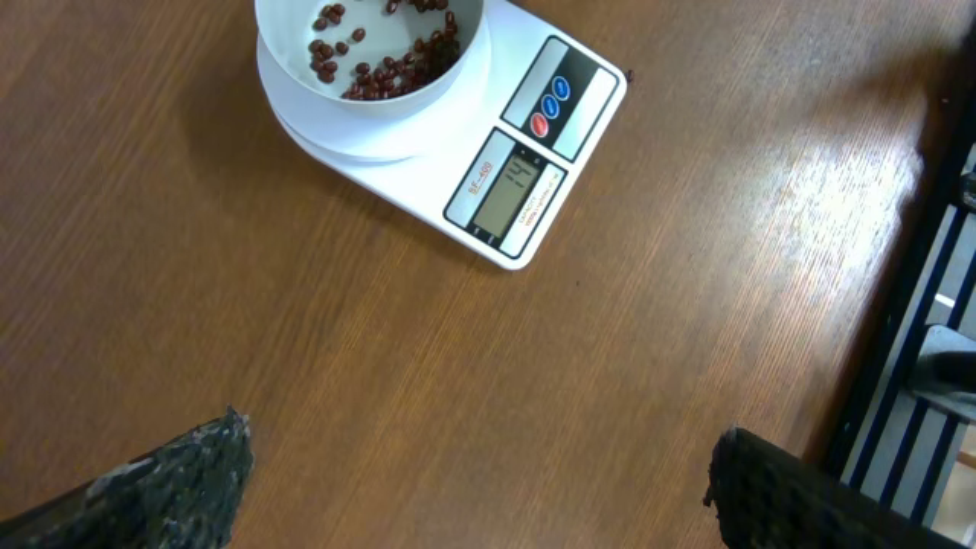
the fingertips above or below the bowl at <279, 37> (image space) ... below
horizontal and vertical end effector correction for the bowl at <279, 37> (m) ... 0.11 to the left and 0.07 up
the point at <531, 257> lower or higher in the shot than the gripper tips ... higher
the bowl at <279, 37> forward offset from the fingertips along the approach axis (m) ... 0.22
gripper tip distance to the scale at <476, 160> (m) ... 0.24
